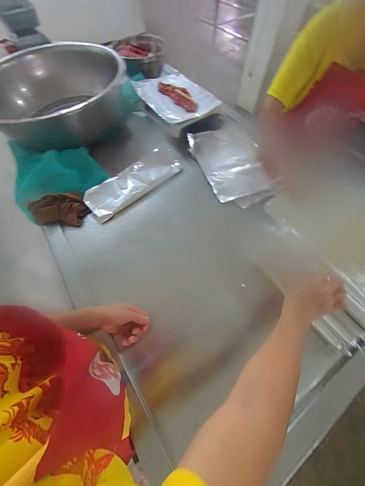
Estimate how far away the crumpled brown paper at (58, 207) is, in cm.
67.4
